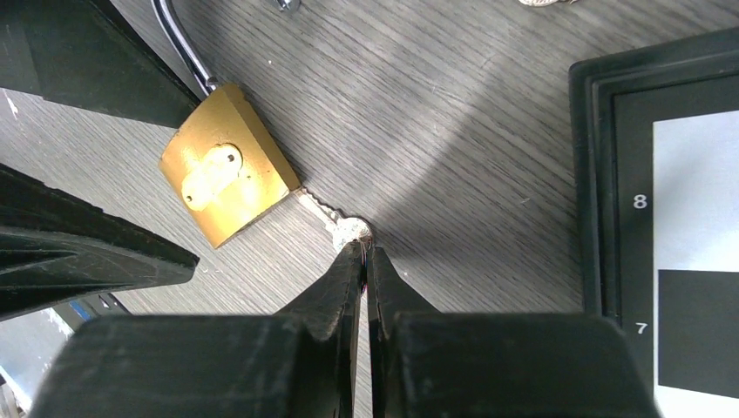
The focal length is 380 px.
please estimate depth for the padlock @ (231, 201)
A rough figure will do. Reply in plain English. Maybe 0.16 m.
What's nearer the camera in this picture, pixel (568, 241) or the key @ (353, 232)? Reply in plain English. It looks like pixel (568, 241) is nearer.
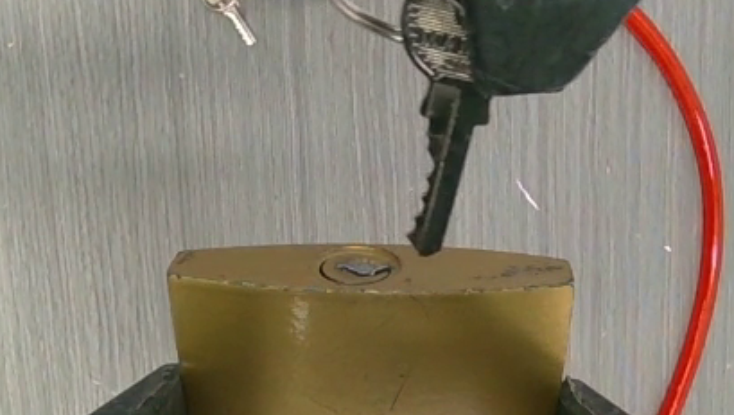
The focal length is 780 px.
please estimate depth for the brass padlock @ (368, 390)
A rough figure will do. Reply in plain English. Maybe 0.13 m.
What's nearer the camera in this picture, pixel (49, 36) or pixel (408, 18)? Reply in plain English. It looks like pixel (408, 18) is nearer.
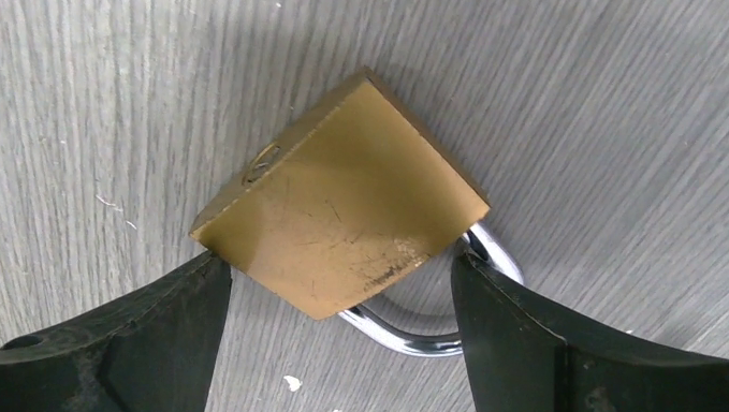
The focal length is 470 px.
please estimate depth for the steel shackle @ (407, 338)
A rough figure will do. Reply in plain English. Maybe 0.17 m.
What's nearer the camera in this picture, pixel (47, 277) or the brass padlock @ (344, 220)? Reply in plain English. It looks like the brass padlock @ (344, 220) is nearer.
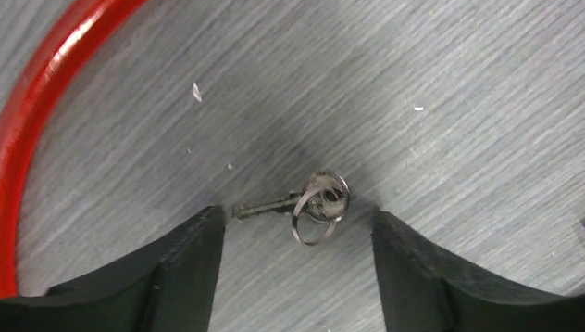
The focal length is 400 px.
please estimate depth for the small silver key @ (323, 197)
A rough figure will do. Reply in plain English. Maybe 0.15 m.
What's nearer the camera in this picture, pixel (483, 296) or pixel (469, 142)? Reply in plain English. It looks like pixel (483, 296) is nearer.
